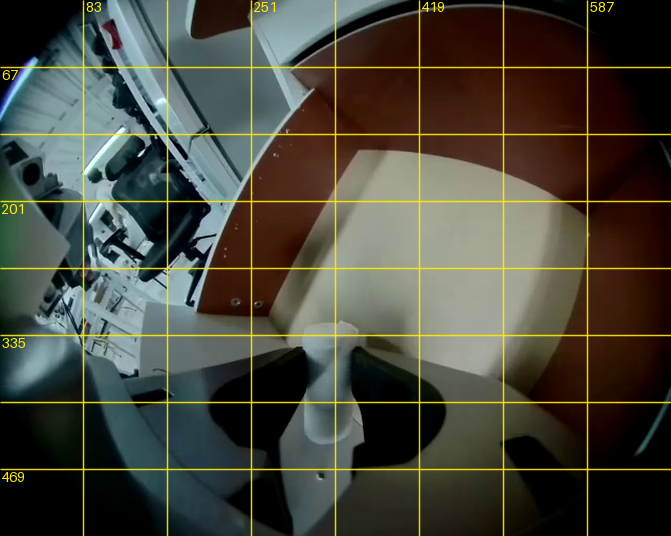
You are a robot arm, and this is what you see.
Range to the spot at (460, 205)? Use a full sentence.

Looking through the camera, the spot at (460, 205) is about 11.0 centimeters away.

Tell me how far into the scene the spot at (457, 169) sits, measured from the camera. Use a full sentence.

The camera depth at the spot at (457, 169) is 11.4 centimeters.

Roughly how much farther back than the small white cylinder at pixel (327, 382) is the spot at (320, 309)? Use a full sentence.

Relative to the camera, the spot at (320, 309) is deeper than the small white cylinder at pixel (327, 382) by 7.5 centimeters.

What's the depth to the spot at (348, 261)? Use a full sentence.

The camera is separated from the spot at (348, 261) by 16.3 centimeters.

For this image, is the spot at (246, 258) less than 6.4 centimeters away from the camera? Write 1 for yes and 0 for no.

0

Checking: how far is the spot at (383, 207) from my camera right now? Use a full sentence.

The spot at (383, 207) is at a depth of 15.3 centimeters.

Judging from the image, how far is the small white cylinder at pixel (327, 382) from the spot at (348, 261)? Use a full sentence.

The distance of the small white cylinder at pixel (327, 382) from the spot at (348, 261) is about 11.1 centimeters.

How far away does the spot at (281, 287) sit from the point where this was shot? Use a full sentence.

The picture puts the spot at (281, 287) at a depth of 21.2 centimeters.

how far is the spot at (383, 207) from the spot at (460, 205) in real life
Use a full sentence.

From the spot at (460, 205) to the spot at (383, 207) it is 7.3 centimeters.

